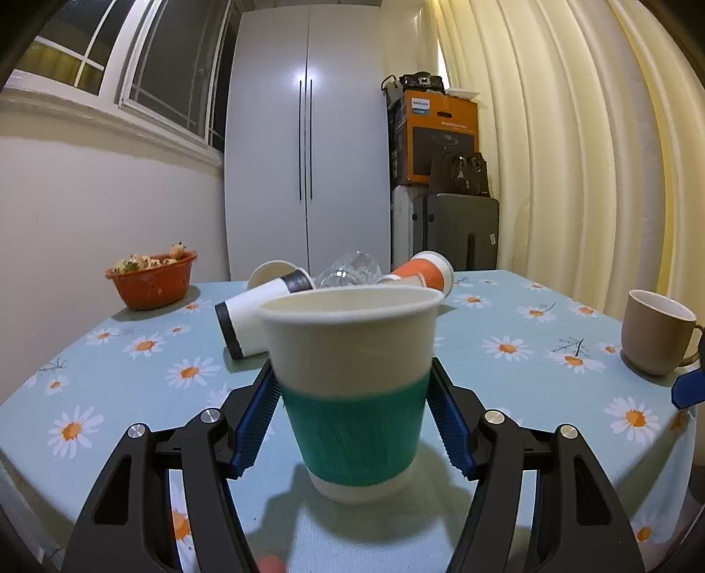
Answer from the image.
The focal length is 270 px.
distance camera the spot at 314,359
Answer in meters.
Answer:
About 0.079 m.
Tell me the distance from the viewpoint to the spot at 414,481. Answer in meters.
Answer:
About 0.114 m.
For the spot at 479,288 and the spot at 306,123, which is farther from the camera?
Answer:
The spot at 306,123.
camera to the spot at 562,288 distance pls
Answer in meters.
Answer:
About 0.826 m.
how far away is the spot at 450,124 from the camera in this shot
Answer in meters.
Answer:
About 1.185 m.
